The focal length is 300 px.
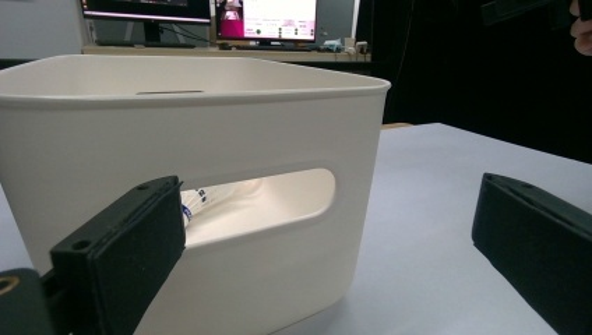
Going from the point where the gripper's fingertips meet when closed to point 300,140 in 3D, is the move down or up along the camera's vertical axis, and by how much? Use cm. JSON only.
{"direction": "up", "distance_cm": 2.0}

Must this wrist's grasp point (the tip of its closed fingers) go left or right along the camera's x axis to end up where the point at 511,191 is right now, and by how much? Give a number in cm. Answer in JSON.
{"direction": "right", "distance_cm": 4.8}

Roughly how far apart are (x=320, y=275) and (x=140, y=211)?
0.446 feet

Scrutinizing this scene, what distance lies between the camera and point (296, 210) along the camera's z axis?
0.939ft

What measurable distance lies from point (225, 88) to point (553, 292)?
34.4 cm

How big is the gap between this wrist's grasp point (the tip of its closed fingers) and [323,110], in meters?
0.041

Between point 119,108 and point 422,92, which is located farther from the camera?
point 422,92

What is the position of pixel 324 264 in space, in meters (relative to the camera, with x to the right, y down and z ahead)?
(0.017, 0.058, 0.180)

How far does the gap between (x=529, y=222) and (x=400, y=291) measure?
0.172m

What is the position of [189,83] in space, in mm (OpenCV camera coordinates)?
(-120, -95, 339)

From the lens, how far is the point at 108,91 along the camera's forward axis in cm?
30.3

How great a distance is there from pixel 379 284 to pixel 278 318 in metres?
0.089

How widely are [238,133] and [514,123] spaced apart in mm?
1163

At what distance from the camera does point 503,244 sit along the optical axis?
8.3 centimetres

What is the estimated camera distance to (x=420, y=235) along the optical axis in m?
0.294

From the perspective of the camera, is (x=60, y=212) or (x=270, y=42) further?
(x=270, y=42)

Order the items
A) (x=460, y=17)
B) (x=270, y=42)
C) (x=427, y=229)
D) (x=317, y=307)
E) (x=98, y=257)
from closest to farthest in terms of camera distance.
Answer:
1. (x=98, y=257)
2. (x=317, y=307)
3. (x=427, y=229)
4. (x=460, y=17)
5. (x=270, y=42)

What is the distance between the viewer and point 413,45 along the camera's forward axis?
4.545ft

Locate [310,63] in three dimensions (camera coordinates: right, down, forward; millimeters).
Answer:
(69, -506, 1471)

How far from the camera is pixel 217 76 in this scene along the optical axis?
1.147 feet

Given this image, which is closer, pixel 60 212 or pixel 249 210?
pixel 60 212

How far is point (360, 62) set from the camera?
150.5cm

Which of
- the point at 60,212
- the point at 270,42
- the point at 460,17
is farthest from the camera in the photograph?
the point at 270,42

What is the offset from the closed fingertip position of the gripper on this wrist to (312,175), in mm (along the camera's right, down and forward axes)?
(4, -1, 149)

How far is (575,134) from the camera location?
85.5 centimetres

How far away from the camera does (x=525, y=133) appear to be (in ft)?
3.188

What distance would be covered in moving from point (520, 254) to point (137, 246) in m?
0.092
